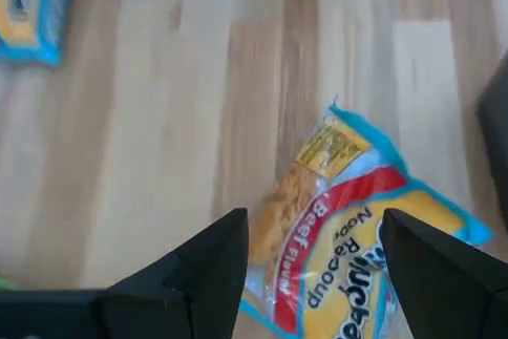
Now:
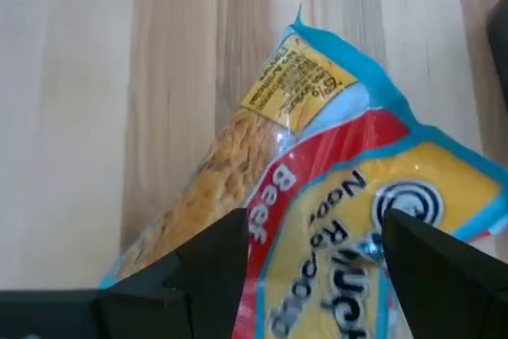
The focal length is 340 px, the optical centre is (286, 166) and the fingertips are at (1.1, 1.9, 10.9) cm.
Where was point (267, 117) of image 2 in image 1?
[311, 169]
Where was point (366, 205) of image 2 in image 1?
[372, 229]
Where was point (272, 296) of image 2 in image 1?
[309, 281]
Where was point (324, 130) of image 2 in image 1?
[348, 179]
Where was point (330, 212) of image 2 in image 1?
[348, 232]
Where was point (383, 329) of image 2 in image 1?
[382, 311]
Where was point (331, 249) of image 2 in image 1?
[348, 256]
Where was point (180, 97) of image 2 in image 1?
[252, 150]
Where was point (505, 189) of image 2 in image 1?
[464, 223]
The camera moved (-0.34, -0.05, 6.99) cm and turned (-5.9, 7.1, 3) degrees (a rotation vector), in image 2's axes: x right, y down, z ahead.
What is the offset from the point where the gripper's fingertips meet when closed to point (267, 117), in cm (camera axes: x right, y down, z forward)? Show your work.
In image 1: (311, 169)
Lens distortion: small
Corrected for the turn = (311, 169) rotated by (5.9, -7.1, -3) degrees = (268, 134)
Shift in y = 134 - 117 = 17 px
Pixels from centre = 134 - 166 = -32 px
Depth = (focal length · move down - pixels from centre · move ahead) / shift = (340 · (-0.05) - (-32) · 6.99) / 17 = (-17 - (-223.68)) / 17 = 206.68 / 17 = 12.2 cm
Right of the camera = (x - centre x) · depth / focal length = (267 - 286) · 12.2 / 340 = -0.7 cm
Down from the camera = (y - centre y) · depth / focal length = (117 - 166) · 12.2 / 340 = -1.8 cm
From the fingertips = (right, down, depth) - fingertips = (-0.7, -1.8, 12.2) - (1.1, 1.9, 10.9) = (-1.8, -3.7, 1.3) cm
Between the fingers? no
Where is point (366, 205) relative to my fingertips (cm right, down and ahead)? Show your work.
In image 1: (372, 229)
Lens distortion: small
Corrected for the turn = (372, 229) rotated by (5.9, -7.1, -3) degrees = (330, 189)
Shift in x = 330 - 366 = -36 px
Pixels from centre = 330 - 286 = 44 px
Depth = (focal length · move right - pixels from centre · move ahead) / shift = (340 · (-0.34) - 44 · 6.99) / (-36) = (-115.6 - 307.56) / (-36) = -423.16 / (-36) = 11.8 cm
Right of the camera = (x - centre x) · depth / focal length = (366 - 286) · 11.8 / 340 = 2.8 cm
Down from the camera = (y - centre y) · depth / focal length = (205 - 166) · 11.8 / 340 = 1.4 cm
From the fingertips = (right, down, depth) - fingertips = (2.8, 1.4, 11.8) - (1.1, 1.9, 10.9) = (1.7, -0.5, 0.9) cm
Between the fingers? maybe
